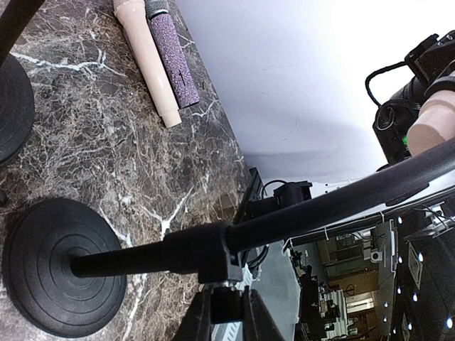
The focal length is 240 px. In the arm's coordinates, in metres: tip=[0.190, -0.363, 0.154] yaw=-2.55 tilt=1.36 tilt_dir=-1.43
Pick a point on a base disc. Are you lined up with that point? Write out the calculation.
Base disc: pixel (68, 305)
Where the gripper would land if lowered straight down: (70, 295)
Offset right in the image: about 0.000 m
Offset up in the image: about -0.009 m
Image right, in the arm's axes = (cos(yaw), sin(yaw)) = (cos(-2.55), sin(-2.55)) = (-0.830, -0.558)
Image up, in the arm's axes = (-sin(yaw), cos(yaw)) = (0.558, -0.830)
Move = offset right * image right + offset up * image up = 0.000 * (-0.830, -0.558) + (-0.009) * (0.558, -0.830) = (-0.005, 0.007) m
New position = tip + move = (0.190, -0.363) + (-0.005, 0.007) = (0.185, -0.356) m
Distance to move = sqrt((-0.005)^2 + 0.007^2) = 0.009 m
Lined up (within 0.02 m)? 0.009 < 0.02, so yes
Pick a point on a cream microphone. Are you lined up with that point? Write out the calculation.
Cream microphone: pixel (129, 11)
Where the gripper would land if lowered straight down: (70, 295)
Offset right in the image: about -0.083 m, after correcting for the viewing angle (in raw pixels, the point is right of the landing spot)
Offset up in the image: about 0.348 m
Image right, in the arm's axes = (cos(yaw), sin(yaw)) = (cos(-2.55), sin(-2.55)) = (-0.830, -0.558)
Image up, in the arm's axes = (-sin(yaw), cos(yaw)) = (0.558, -0.830)
Move = offset right * image right + offset up * image up = -0.083 * (-0.830, -0.558) + 0.348 * (0.558, -0.830) = (0.263, -0.243) m
New position = tip + move = (0.190, -0.363) + (0.263, -0.243) = (0.453, -0.606) m
Distance to move = sqrt(0.263^2 + (-0.243)^2) = 0.358 m
Lined up (within 0.02 m)? 0.358 >= 0.02, so no
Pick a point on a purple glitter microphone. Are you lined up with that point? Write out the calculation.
Purple glitter microphone: pixel (161, 26)
Where the gripper would land if lowered straight down: (70, 295)
Offset right in the image: about -0.020 m, after correcting for the viewing angle (in raw pixels, the point is right of the landing spot)
Offset up in the image: about 0.420 m
Image right, in the arm's axes = (cos(yaw), sin(yaw)) = (cos(-2.55), sin(-2.55)) = (-0.830, -0.558)
Image up, in the arm's axes = (-sin(yaw), cos(yaw)) = (0.558, -0.830)
Move = offset right * image right + offset up * image up = -0.020 * (-0.830, -0.558) + 0.420 * (0.558, -0.830) = (0.251, -0.337) m
New position = tip + move = (0.190, -0.363) + (0.251, -0.337) = (0.441, -0.700) m
Distance to move = sqrt(0.251^2 + (-0.337)^2) = 0.420 m
Lined up (within 0.02 m)? 0.420 >= 0.02, so no
